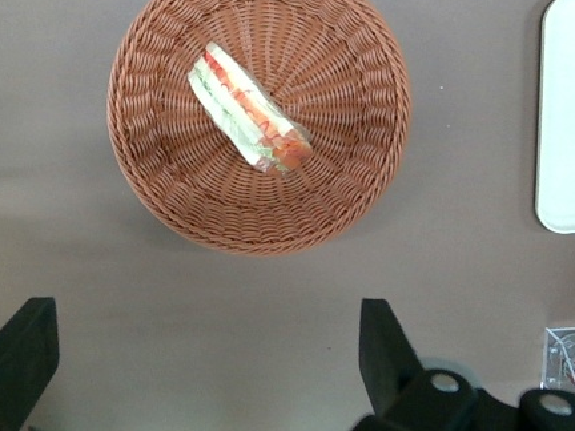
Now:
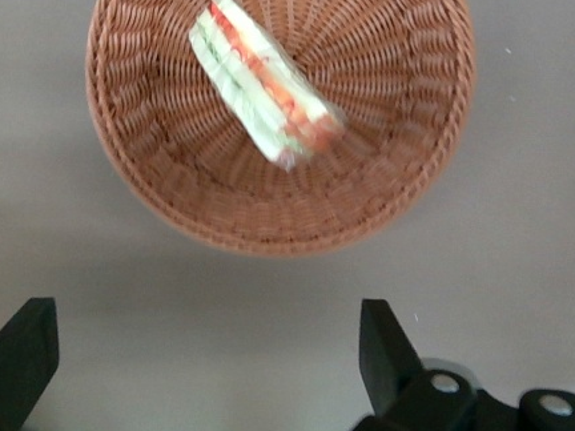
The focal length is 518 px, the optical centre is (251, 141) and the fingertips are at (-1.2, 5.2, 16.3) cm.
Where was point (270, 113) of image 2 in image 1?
[250, 129]
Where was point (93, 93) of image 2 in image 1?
[113, 121]
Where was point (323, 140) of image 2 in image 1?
[292, 153]
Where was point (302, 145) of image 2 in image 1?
[275, 155]
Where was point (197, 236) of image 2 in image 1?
[194, 238]
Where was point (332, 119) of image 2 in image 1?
[297, 133]
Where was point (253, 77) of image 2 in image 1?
[238, 105]
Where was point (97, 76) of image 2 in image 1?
[116, 108]
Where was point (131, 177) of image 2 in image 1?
[141, 190]
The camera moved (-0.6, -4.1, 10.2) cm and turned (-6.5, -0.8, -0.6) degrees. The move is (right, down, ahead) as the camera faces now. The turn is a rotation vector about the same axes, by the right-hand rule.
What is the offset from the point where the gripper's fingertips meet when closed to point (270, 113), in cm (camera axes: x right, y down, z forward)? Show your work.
In image 1: (250, 129)
Lens distortion: small
Without the rotation = (250, 129) rotated by (6.5, 0.8, 0.6) degrees = (258, 70)
Shift in y = 70 - 113 = -43 px
Pixels from centre = 70 - 141 = -71 px
Depth = (focal length * move down - pixels from centre * move ahead) / shift = (518 * (-4.1) - (-71) * 10.2) / (-43) = (-2123.8 - (-724.2)) / (-43) = -1399.6 / (-43) = 32.5 cm
Right of the camera = (x - centre x) * depth / focal length = (270 - 251) * 32.5 / 518 = 1.2 cm
Down from the camera = (y - centre y) * depth / focal length = (113 - 141) * 32.5 / 518 = -1.8 cm
From the fingertips = (right, down, depth) - fingertips = (1.2, -1.8, 32.5) - (-1.2, 5.2, 16.3) = (2.4, -7.0, 16.2) cm
If I closed now, would that point be between the fingertips? no
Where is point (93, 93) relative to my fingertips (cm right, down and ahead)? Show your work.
In image 1: (113, 121)
Lens distortion: small
Without the rotation = (113, 121) rotated by (6.5, 0.8, 0.6) degrees = (120, 60)
Shift in y = 60 - 93 = -33 px
Pixels from centre = 60 - 141 = -81 px
Depth = (focal length * move down - pixels from centre * move ahead) / shift = (518 * (-4.1) - (-81) * 10.2) / (-33) = (-2123.8 - (-826.2)) / (-33) = -1297.6 / (-33) = 39.3 cm
Right of the camera = (x - centre x) * depth / focal length = (93 - 251) * 39.3 / 518 = -12.0 cm
Down from the camera = (y - centre y) * depth / focal length = (93 - 141) * 39.3 / 518 = -3.6 cm
From the fingertips = (right, down, depth) - fingertips = (-12.0, -3.6, 39.3) - (-1.2, 5.2, 16.3) = (-10.8, -8.8, 23.0) cm
If I closed now, would that point be between the fingertips? no
